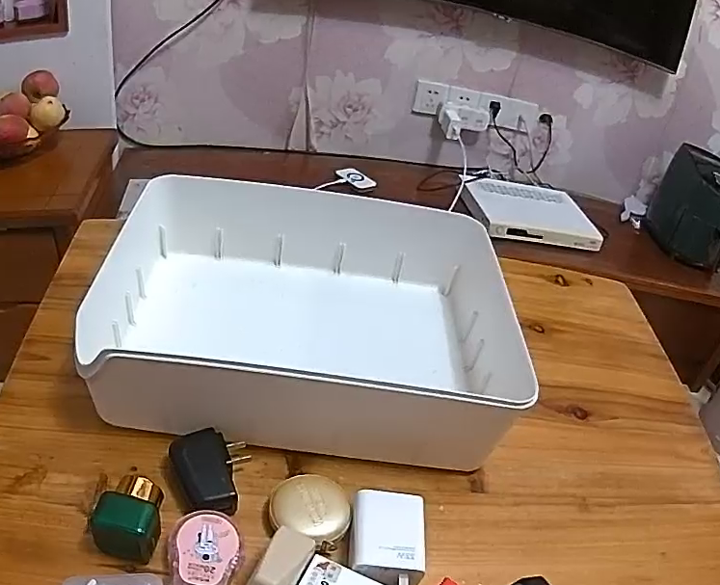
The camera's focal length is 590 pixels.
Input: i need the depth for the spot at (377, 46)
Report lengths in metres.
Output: That's 1.329 m.
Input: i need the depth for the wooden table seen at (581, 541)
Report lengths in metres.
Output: That's 0.389 m.
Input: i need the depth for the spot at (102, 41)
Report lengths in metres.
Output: That's 1.126 m.
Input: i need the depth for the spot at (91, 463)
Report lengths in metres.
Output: That's 0.358 m.
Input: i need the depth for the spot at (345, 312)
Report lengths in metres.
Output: That's 0.536 m.
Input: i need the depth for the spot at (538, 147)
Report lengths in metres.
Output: That's 1.534 m.
